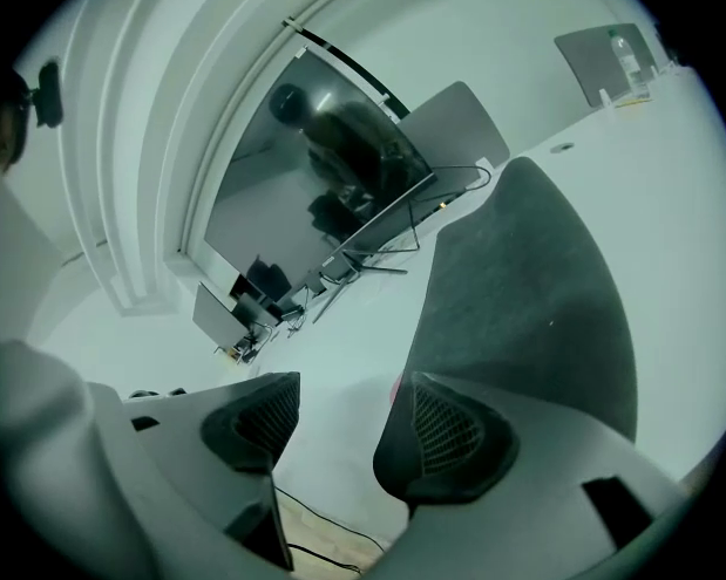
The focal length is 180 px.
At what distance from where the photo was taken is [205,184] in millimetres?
769

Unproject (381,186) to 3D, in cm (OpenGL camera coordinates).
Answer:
(3.7, 19.7, -31.0)

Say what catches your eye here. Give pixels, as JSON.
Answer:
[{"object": "mat", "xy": [522, 294]}]

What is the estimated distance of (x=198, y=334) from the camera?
1291mm

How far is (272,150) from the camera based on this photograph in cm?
28.5

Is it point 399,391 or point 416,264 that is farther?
point 416,264

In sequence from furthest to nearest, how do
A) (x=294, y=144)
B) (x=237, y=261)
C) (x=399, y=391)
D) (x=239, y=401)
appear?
(x=237, y=261)
(x=294, y=144)
(x=399, y=391)
(x=239, y=401)

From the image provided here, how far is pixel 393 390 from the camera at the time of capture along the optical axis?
0.597ft

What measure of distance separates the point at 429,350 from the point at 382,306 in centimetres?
15.4

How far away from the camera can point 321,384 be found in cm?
28.0

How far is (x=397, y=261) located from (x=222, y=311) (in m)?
0.901

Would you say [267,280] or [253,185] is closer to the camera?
[253,185]

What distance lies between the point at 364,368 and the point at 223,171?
1.208 metres

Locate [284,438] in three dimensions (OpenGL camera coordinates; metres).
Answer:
(-0.038, -0.073, -0.068)

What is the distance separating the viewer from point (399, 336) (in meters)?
0.241

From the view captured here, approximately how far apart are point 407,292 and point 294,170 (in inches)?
13.11

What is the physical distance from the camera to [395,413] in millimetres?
158

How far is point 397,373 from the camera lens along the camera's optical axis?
0.646 ft
